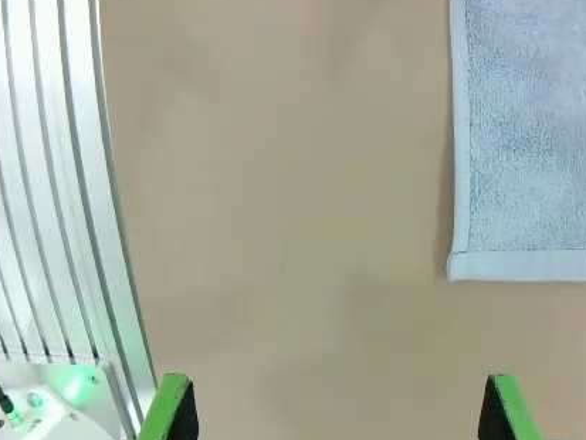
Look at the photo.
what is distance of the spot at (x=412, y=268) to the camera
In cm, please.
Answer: ~25.4 cm
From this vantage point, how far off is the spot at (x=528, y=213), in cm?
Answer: ~23.7 cm
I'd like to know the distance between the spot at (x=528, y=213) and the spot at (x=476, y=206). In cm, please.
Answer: ~2.8 cm
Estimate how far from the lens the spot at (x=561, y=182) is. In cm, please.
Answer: ~23.0 cm
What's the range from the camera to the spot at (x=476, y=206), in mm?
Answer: ~239 mm
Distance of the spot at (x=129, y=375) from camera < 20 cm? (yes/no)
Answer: no
